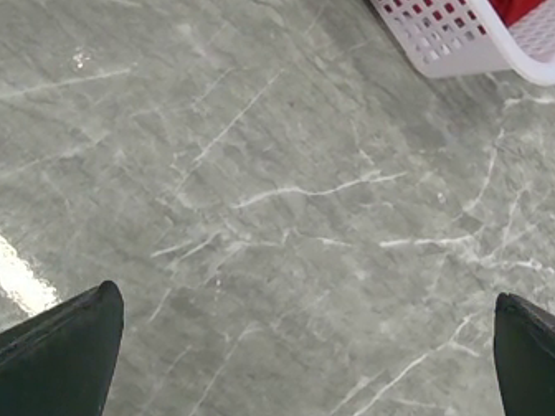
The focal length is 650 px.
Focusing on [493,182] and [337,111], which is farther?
[493,182]

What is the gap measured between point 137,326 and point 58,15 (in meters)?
0.167

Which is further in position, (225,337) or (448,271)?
(448,271)

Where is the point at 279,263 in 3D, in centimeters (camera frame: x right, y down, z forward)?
(0.2, 3.2, 37.9)

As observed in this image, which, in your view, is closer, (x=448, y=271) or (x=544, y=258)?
(x=448, y=271)

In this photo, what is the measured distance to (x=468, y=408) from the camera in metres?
0.421

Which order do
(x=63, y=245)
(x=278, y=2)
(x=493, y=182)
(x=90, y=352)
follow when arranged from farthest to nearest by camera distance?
(x=493, y=182) → (x=278, y=2) → (x=63, y=245) → (x=90, y=352)

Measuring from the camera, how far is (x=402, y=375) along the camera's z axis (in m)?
0.402

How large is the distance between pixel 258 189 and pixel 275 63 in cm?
8.3

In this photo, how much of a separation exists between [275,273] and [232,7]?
0.537 ft

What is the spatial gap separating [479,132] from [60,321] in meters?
0.414

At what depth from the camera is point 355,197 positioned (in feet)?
1.358

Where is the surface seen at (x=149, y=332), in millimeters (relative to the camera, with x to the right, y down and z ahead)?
(-65, 64, 336)

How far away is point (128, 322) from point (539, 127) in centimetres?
36.4

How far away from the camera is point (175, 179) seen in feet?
1.180

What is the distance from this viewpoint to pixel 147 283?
0.341 m

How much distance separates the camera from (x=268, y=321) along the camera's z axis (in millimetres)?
368

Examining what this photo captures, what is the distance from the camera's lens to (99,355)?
0.139 m

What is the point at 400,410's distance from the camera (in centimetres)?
39.7

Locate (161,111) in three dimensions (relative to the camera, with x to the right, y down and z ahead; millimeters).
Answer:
(-64, -53, 365)

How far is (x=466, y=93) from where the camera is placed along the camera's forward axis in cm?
48.2

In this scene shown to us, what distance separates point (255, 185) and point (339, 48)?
12.0 cm

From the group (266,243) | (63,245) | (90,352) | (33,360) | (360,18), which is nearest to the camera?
(33,360)
